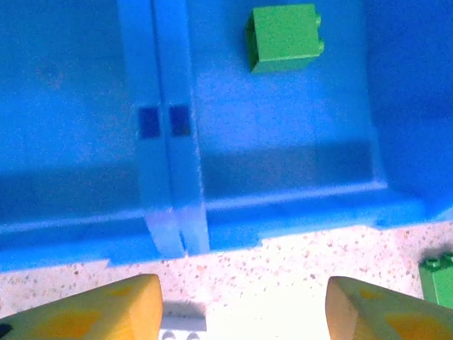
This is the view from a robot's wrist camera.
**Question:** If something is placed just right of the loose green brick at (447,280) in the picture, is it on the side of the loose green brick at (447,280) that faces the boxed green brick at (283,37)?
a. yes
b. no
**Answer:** b. no

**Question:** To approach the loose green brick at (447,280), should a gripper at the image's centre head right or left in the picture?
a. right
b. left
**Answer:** a. right

